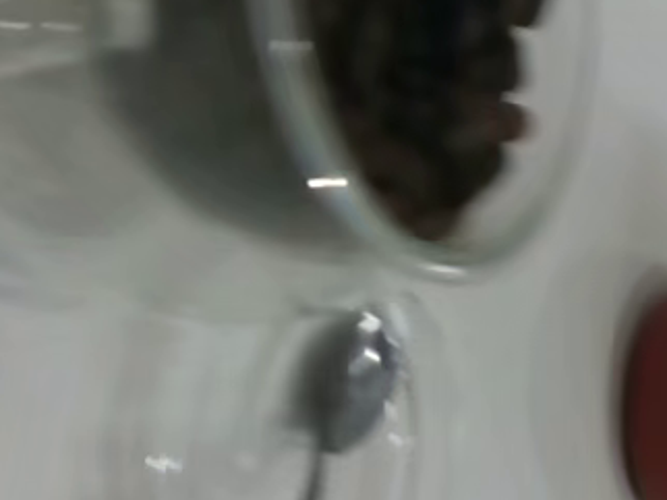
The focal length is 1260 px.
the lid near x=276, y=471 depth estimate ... 27 centimeters
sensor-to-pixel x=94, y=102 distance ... 23 centimeters
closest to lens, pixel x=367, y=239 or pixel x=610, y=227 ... pixel x=367, y=239
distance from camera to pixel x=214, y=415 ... 25 centimeters
